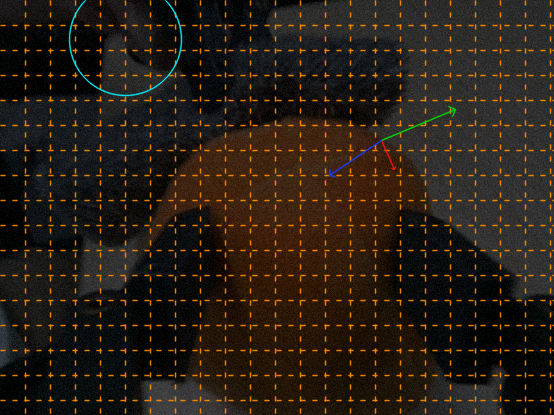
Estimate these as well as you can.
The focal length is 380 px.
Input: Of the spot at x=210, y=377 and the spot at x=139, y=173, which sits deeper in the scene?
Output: the spot at x=139, y=173
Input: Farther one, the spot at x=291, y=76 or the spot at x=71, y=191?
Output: the spot at x=71, y=191
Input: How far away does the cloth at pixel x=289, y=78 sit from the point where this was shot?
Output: 123 mm
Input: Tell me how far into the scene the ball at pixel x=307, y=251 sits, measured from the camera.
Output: 90 mm
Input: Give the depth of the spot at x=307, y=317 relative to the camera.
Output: 91 mm
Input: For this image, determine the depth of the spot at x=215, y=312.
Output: 97 mm
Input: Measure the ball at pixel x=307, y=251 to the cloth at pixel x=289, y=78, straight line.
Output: 62 mm
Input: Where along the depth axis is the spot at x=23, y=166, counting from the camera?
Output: 1270 mm
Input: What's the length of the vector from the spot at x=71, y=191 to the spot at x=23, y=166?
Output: 1385 mm
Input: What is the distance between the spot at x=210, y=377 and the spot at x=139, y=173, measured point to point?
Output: 77 mm
